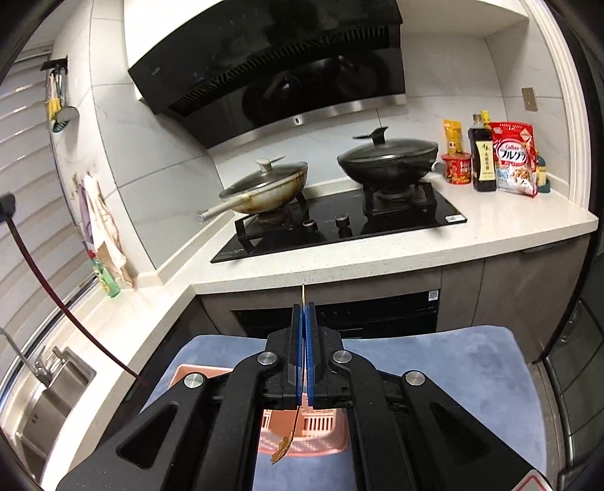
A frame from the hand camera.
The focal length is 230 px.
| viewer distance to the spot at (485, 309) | 50 centimetres |
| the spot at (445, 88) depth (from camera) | 66 centimetres |
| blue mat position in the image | (452, 362) |
